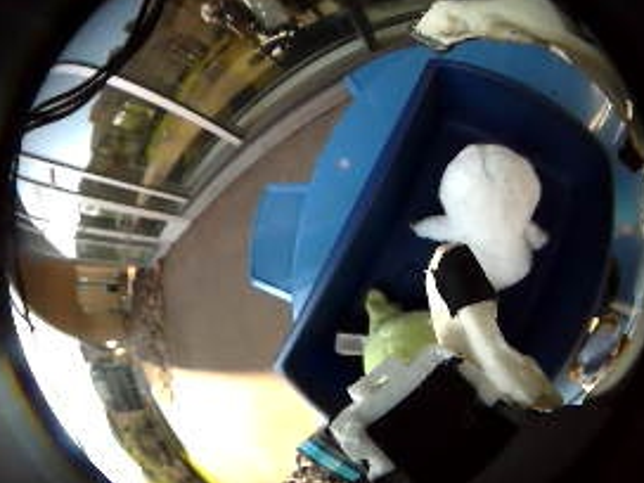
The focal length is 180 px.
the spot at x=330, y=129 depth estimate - 1.2 m
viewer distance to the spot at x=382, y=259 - 0.2 m
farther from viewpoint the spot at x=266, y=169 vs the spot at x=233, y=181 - The spot at x=233, y=181
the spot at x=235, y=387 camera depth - 1.5 m
